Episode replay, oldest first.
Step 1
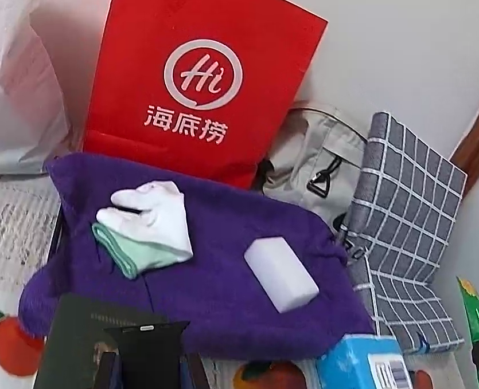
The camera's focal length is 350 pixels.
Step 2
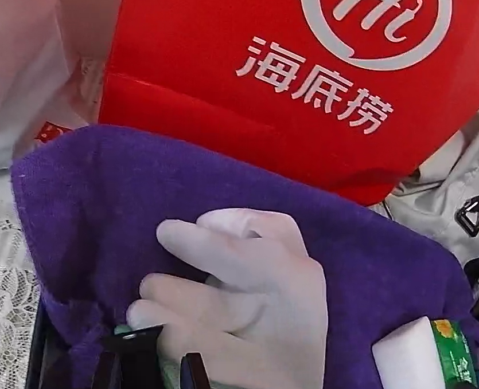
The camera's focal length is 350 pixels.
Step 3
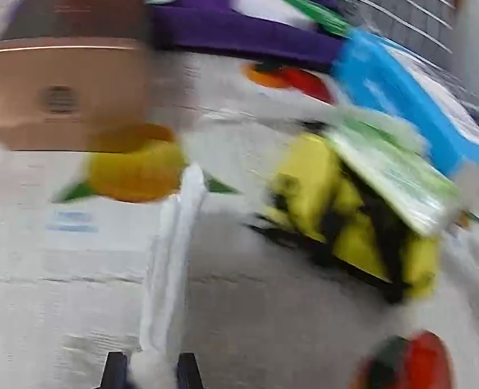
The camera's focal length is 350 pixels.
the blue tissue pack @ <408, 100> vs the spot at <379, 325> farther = The blue tissue pack @ <408, 100>
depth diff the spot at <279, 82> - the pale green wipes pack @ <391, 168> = 126 millimeters
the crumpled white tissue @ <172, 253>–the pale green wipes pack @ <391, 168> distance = 108 millimeters
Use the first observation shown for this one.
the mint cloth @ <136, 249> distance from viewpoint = 310 millimeters
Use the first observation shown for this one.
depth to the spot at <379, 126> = 445 millimeters
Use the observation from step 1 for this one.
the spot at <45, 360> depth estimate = 162 millimeters
